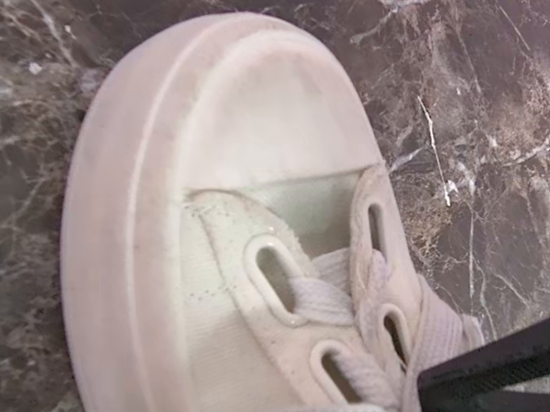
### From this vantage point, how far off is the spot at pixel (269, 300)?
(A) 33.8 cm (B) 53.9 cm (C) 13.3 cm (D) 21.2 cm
(C)

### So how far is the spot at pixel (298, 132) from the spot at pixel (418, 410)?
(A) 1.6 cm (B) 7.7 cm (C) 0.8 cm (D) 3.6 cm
(B)

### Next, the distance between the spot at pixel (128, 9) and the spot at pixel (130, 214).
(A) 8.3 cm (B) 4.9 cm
(A)

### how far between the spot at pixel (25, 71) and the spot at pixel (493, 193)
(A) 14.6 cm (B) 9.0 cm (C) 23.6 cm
(C)

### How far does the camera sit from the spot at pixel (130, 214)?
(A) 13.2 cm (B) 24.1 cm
(A)

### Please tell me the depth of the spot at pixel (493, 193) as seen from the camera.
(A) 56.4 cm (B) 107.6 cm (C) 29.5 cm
(C)

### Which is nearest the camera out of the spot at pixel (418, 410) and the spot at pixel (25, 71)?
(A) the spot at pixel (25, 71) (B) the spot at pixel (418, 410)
(B)

